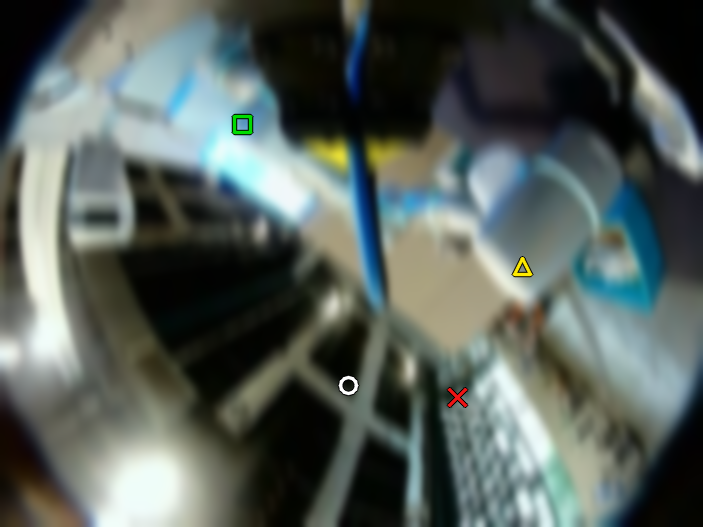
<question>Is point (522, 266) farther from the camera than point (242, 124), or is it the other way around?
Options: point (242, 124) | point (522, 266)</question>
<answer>point (242, 124)</answer>
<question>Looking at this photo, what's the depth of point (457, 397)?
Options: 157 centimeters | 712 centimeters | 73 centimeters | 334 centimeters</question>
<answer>712 centimeters</answer>
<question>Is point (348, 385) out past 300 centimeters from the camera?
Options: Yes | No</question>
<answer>Yes</answer>
